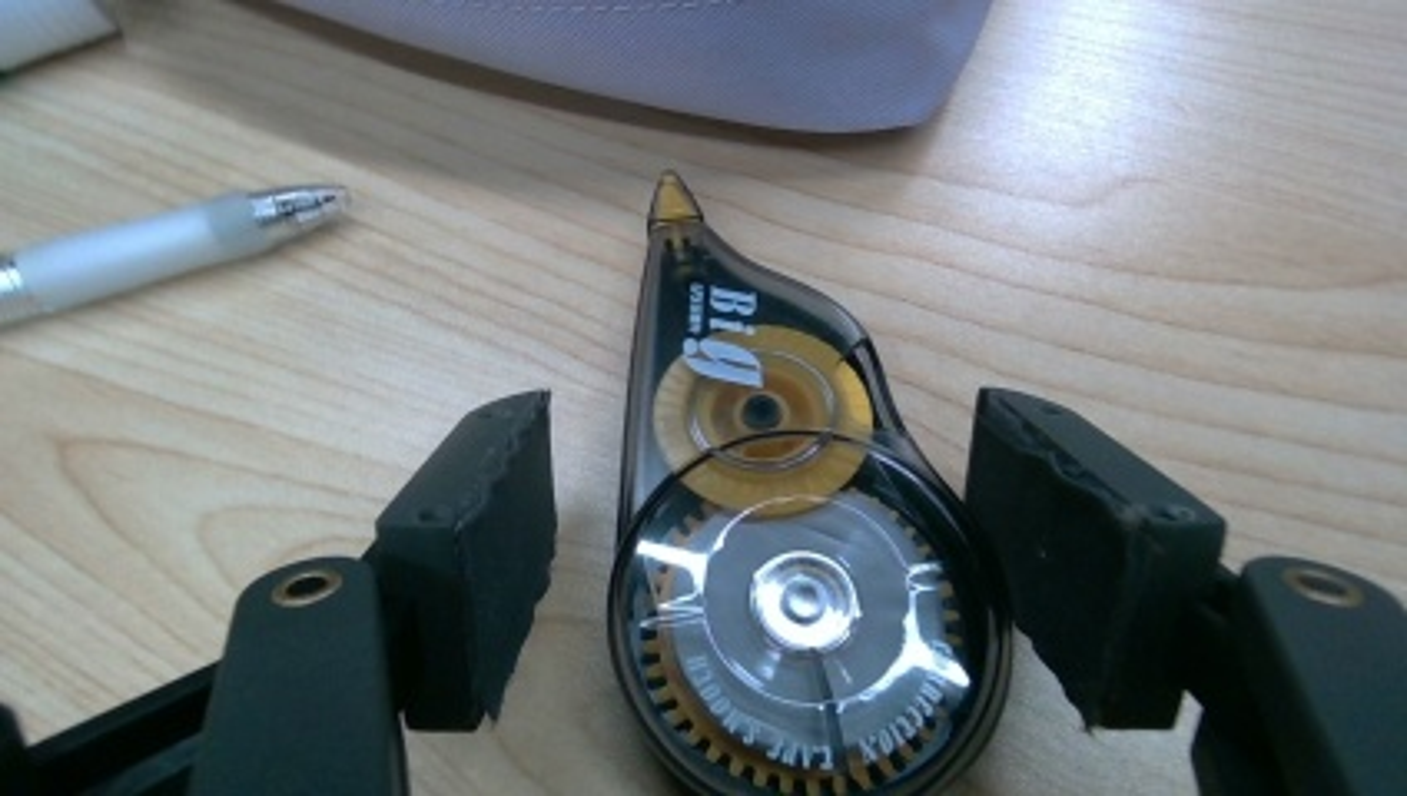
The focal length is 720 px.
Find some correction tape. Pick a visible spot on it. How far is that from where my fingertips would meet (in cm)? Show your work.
Where the fingertips would meet: pixel (758, 452), depth ~ 11.2 cm
Correction tape: pixel (814, 625), depth ~ 7.7 cm
Forward = object depth - fingertip depth = 7.7 - 11.2 = -3.5 cm
Right of the fingertips ~ 0.3 cm
Down from the fingertips ~ 1.6 cm
Straight-line distance = sqrt(forward**2 + right**2 + down**2) = sqrt((-3.5)**2 + 0.3**2 + 1.6**2) = 3.9 cm
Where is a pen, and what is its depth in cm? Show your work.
Location: (84, 266)
Edge pixels: (162, 214), (177, 272)
Span in pixels = sqrt((177 - 162)**2 + (272 - 214)**2) = 60 px
Real span ~ 1.1 cm
Distance = focal length * real span / span in pixels = 720 * 1.1 / 60 = 13.2 cm
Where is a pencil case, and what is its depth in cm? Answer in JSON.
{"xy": [794, 64], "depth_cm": 12.3}
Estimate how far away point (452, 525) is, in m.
0.063
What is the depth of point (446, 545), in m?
0.062
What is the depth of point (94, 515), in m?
0.111
